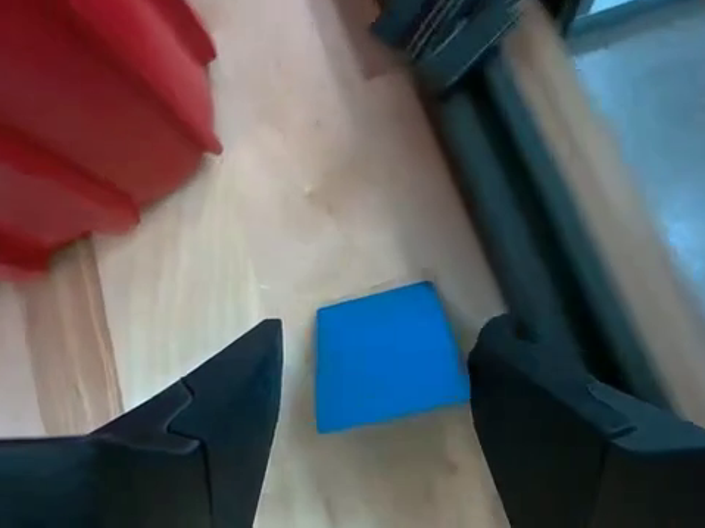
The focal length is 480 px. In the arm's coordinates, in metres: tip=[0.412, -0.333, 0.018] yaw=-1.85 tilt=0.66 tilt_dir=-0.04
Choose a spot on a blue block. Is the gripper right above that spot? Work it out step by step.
Blue block: at (383, 356)
Going straight down, the gripper lands at: (384, 344)
Error right in the image ≈ 0.000 m
Error up in the image ≈ -0.003 m
Image right, in the arm's axes = (cos(yaw), sin(yaw)) = (cos(-1.85), sin(-1.85)) = (-0.276, -0.961)
Image up, in the arm's axes = (-sin(yaw), cos(yaw)) = (0.961, -0.276)
Move = error right × image right + error up × image up = 0.000 × (-0.276, -0.961) + (-0.003) × (0.961, -0.276) = (-0.003, 0.001) m
Goal = tip + move = (0.412, -0.333) + (-0.003, 0.001) = (0.409, -0.332) m
Distance to move = √((-0.003)² + 0.001²) = 0.003 m
Lined up (within 0.02 m)? 0.003 < 0.02, so yes
